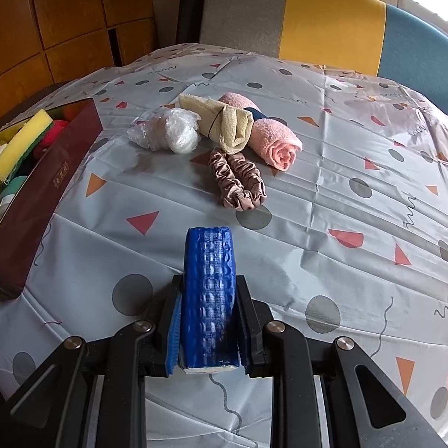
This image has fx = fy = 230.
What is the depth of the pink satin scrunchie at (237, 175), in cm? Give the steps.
Real span ≈ 3.9 cm
Edge pixels: (218, 184), (258, 169)
Span in the image = √((258 − 218)² + (184 − 169)²) = 43 px
Depth = focal length × real span / span in the image = 230 × 3.9 / 43 = 20.9 cm
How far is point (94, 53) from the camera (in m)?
0.84
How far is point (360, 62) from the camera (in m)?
0.53
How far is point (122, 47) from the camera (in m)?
0.93
